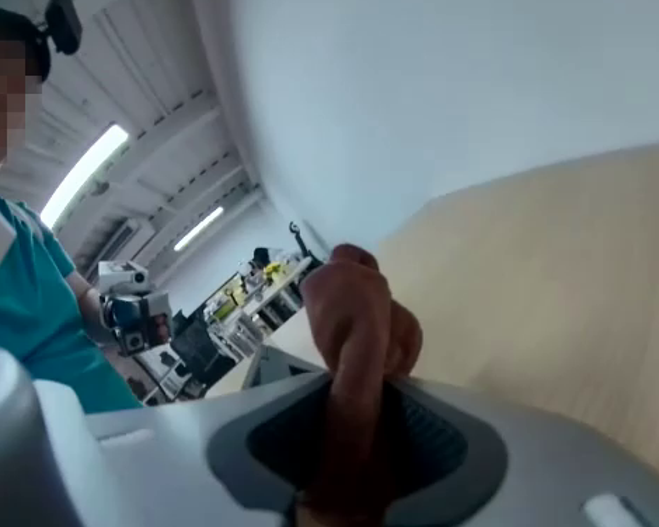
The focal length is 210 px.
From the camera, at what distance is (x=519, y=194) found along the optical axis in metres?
0.29

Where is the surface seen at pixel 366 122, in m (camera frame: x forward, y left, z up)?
(0.742, -0.133, 0.555)

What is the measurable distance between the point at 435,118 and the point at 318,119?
71.5 centimetres

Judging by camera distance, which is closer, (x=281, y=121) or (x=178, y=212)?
(x=281, y=121)

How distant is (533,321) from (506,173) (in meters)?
0.48

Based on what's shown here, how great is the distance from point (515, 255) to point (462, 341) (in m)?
0.13

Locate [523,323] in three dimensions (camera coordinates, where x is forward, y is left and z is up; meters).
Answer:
(0.125, -0.155, -0.047)

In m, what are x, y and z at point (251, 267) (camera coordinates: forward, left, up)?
(2.235, 0.834, -0.032)

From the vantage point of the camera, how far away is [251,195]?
4360 mm

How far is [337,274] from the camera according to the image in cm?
10.7

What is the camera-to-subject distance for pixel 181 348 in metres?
1.83

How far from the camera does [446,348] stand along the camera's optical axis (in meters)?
0.17

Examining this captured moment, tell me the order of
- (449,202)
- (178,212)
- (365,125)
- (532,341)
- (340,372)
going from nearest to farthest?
(340,372) → (532,341) → (449,202) → (365,125) → (178,212)

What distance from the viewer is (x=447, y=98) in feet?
1.35

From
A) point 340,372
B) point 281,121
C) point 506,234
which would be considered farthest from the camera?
point 281,121

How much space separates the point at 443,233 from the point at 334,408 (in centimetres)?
40.7

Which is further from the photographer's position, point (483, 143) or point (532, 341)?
point (483, 143)

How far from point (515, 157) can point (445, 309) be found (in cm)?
45.1

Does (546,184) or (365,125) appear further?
(365,125)

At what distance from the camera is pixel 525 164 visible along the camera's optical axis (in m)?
0.34

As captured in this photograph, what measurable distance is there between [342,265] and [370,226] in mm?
1352

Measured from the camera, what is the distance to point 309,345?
0.38 meters

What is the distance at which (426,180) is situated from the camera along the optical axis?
2.263 feet
